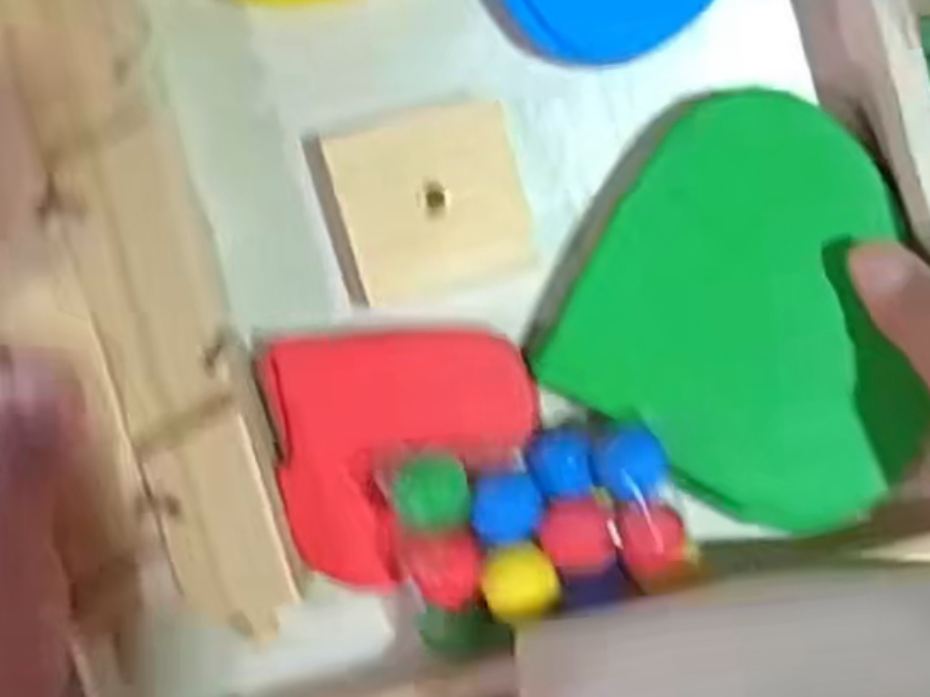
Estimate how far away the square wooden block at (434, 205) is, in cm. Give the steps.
Opposite edges: (328, 233), (521, 179)
Real size ~ 5.6 cm
Size in the image = sqrt((521 - 328)**2 + (233 - 179)**2) = 200 px
Focal length ~ 1230 px
Depth = focal length * real size / size in the image = 1230 * 5.6 / 200 = 34.4 cm
